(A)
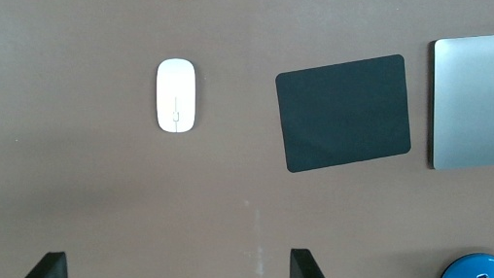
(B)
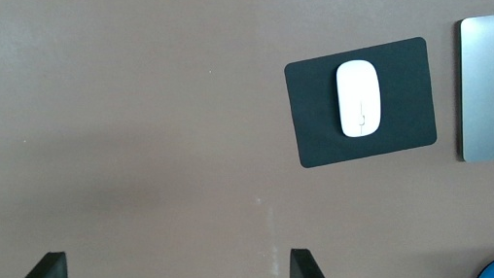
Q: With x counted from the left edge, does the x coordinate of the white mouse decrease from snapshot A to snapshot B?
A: no
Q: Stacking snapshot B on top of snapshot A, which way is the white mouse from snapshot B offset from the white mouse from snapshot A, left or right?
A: right
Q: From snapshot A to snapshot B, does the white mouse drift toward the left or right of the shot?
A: right
